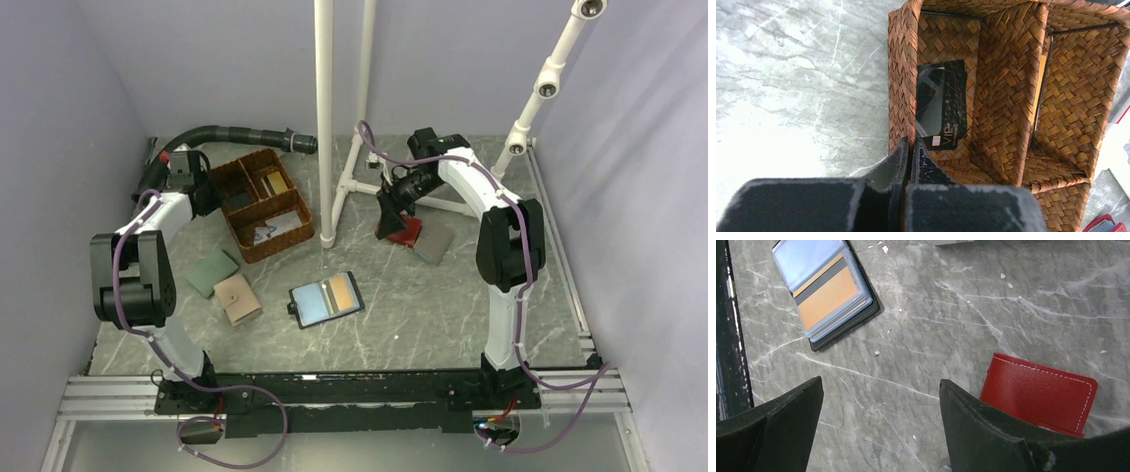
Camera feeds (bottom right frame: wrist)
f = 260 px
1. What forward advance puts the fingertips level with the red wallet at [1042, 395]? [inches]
0.7 in forward.
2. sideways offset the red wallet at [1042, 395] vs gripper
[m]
About 0.120 m to the right, I think.
